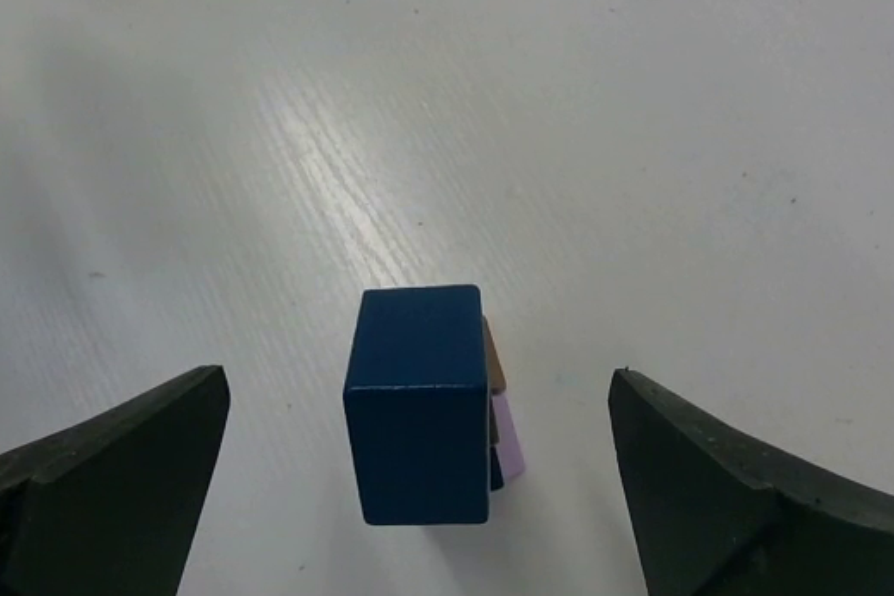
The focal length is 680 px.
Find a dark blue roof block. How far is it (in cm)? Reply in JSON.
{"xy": [422, 400], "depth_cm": 13.8}
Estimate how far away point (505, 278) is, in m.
0.271
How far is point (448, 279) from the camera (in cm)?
27.2
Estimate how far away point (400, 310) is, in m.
0.160
